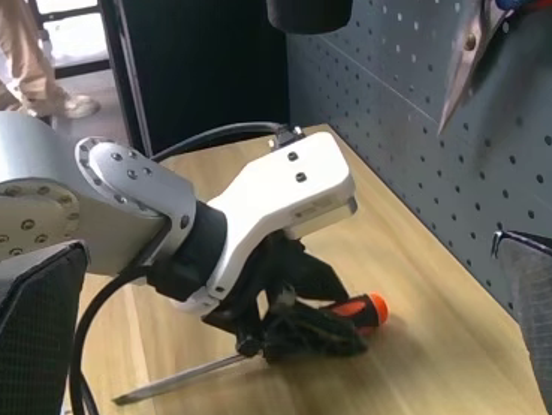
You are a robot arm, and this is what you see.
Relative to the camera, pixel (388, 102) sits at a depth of 52.5cm.
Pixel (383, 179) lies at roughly 57.3cm from the camera.
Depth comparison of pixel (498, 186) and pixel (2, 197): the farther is pixel (498, 186).
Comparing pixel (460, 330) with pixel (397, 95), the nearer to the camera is pixel (460, 330).
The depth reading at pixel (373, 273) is 46.2cm.
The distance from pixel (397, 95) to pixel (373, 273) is 15.5cm.
